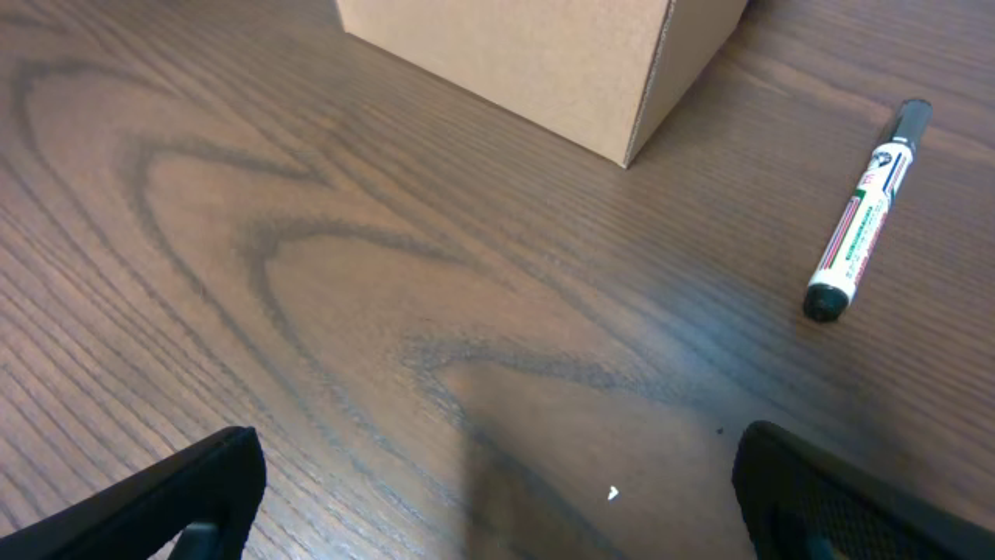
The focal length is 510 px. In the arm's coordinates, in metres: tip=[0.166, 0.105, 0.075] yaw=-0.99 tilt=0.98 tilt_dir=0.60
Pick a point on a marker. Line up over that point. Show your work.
Marker: at (837, 274)
Where the gripper would land: (501, 517)
Gap right in the image ~ 0.129 m
Gap up in the image ~ 0.083 m
Image right, in the arm's axes = (cos(yaw), sin(yaw)) = (cos(-0.99), sin(-0.99)) = (0.549, -0.836)
Image up, in the arm's axes = (-sin(yaw), cos(yaw)) = (0.836, 0.549)
Move = gap right * image right + gap up * image up = 0.129 * (0.549, -0.836) + 0.083 * (0.836, 0.549) = (0.140, -0.062) m
New position = tip + move = (0.166, 0.105) + (0.140, -0.062) = (0.306, 0.043) m
Length of the move = sqrt(0.140**2 + (-0.062)**2) = 0.153 m
Lined up already (within 0.02 m)? 0.153 >= 0.02, so no
